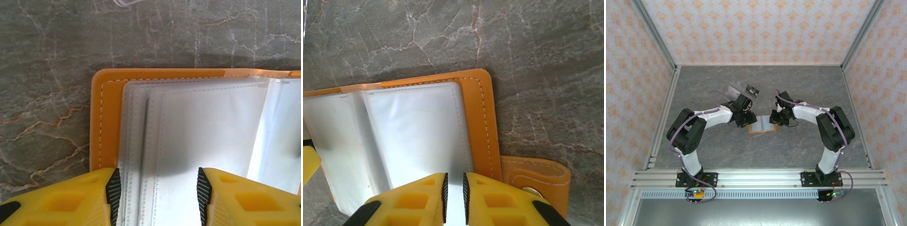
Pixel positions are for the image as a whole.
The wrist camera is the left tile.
(1) Say whether the arm needs to shift left or right to align with the card holder at pixel (102,121).
Solution: left
